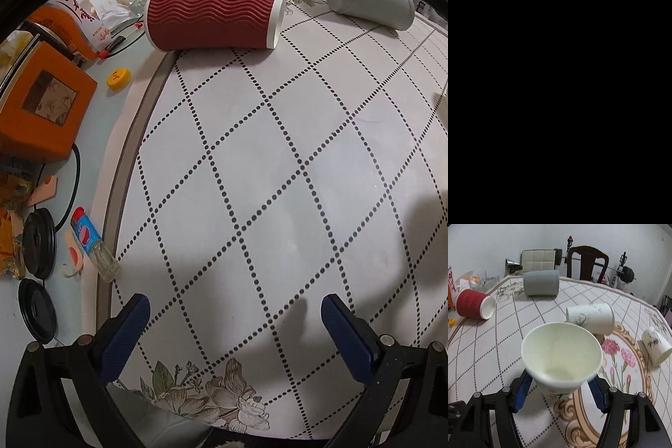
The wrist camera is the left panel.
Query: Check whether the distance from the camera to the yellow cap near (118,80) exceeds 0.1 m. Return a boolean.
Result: True
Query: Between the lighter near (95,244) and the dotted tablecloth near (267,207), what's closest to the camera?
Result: dotted tablecloth
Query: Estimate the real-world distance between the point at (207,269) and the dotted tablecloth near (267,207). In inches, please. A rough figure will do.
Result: 2
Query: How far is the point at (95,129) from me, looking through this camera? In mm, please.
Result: 194
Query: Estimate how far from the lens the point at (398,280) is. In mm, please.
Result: 112
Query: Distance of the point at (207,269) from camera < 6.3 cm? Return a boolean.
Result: False
